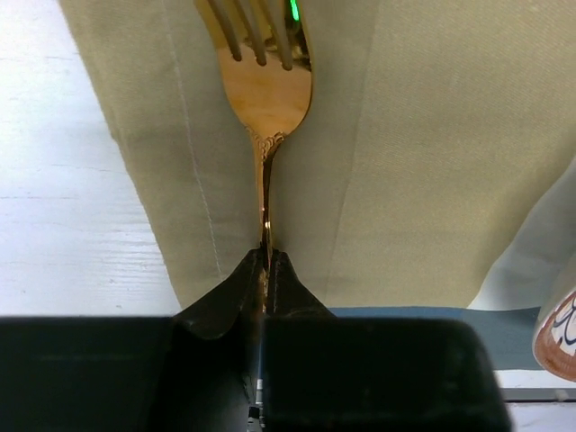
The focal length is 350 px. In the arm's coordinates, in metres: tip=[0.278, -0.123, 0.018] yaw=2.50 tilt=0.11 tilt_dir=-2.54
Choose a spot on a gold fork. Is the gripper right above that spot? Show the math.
Gold fork: pixel (267, 90)
Spot straight below the gripper: (268, 251)
Error right in the image ≈ 0.002 m
Error up in the image ≈ 0.076 m
Image right, in the arm's axes = (cos(yaw), sin(yaw)) = (cos(2.50), sin(2.50)) = (-0.801, 0.598)
Image up, in the arm's axes = (-sin(yaw), cos(yaw)) = (-0.598, -0.801)
Move = error right × image right + error up × image up = 0.002 × (-0.801, 0.598) + 0.076 × (-0.598, -0.801) = (-0.047, -0.060) m
Goal = tip + move = (0.278, -0.123) + (-0.047, -0.060) = (0.231, -0.183) m
Length of the move = √((-0.047)² + (-0.060)²) = 0.076 m
Lined up (within 0.02 m)? 0.076 ≥ 0.02, so no
